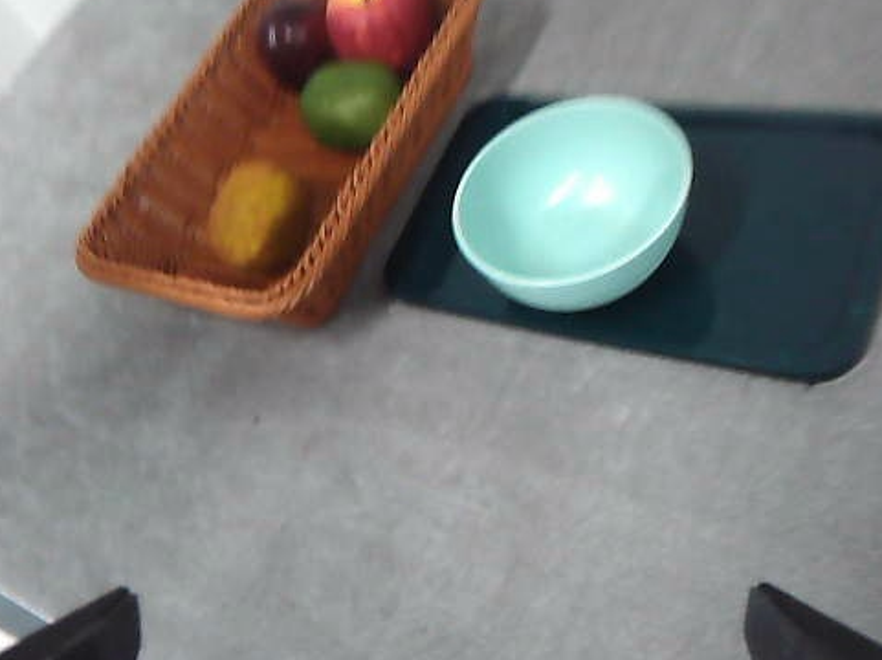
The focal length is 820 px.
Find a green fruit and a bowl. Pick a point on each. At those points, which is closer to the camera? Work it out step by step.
Green fruit: at (349, 101), depth ≈ 50.8 cm
Bowl: at (576, 200), depth ≈ 46.0 cm
Depths: 46.0 < 50.8
Closer to the camera: bowl
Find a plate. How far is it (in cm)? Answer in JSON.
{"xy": [796, 252], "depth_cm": 41.4}
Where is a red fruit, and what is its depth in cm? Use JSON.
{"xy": [378, 17], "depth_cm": 51.2}
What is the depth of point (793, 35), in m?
0.48
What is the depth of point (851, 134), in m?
0.43
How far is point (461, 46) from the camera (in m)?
0.52
